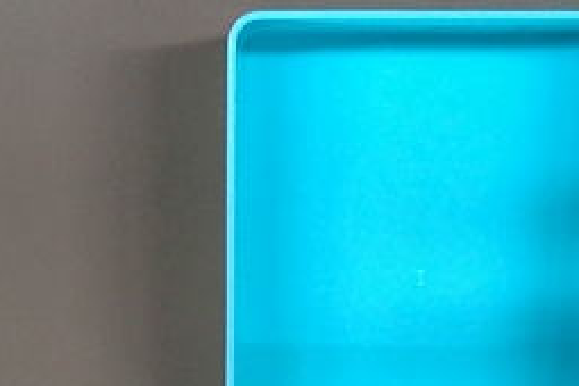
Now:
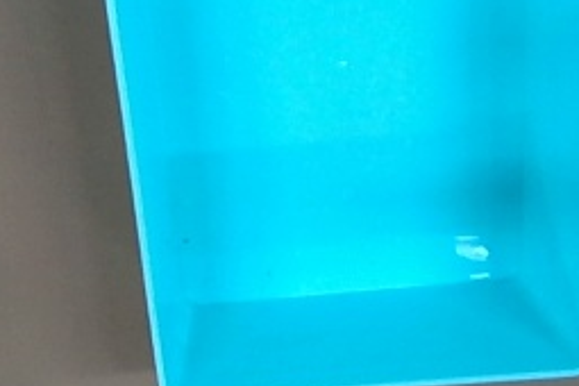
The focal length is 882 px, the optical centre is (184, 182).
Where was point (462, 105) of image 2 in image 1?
[529, 324]
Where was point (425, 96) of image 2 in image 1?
[495, 312]
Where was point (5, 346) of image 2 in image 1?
out of view
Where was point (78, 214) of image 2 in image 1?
out of view
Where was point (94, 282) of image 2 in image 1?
out of view
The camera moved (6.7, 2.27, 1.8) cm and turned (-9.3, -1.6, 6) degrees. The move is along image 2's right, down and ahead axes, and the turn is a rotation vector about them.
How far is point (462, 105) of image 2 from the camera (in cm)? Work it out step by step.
Same point in image 1: (529, 324)
Lens distortion: small
With the camera's turn undone = (529, 324) rotated by (9.3, 1.6, -6) degrees = (560, 143)
Disparity in x = 560 − 462 = 98 px
Pixels from centre = 560 − 184 = 376 px
Depth = (focal length × move right − pixels from centre × move ahead) ÷ disparity = (882 × 6.7 − 376 × 1.8) ÷ 98 = (5909.4 − 676.8) ÷ 98 = 5232.6 ÷ 98 = 53.4 cm
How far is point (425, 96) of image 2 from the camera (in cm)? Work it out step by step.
Same point in image 1: (495, 312)
Lens distortion: small
With the camera's turn undone = (495, 312) rotated by (9.3, 1.6, -6) degrees = (525, 134)
Disparity in x = 525 − 425 = 100 px
Pixels from centre = 525 − 184 = 341 px
Depth = (focal length × move right − pixels from centre × move ahead) ÷ disparity = (882 × 6.7 − 341 × 1.8) ÷ 100 = (5909.4 − 613.8) ÷ 100 = 5295.6 ÷ 100 = 53.0 cm
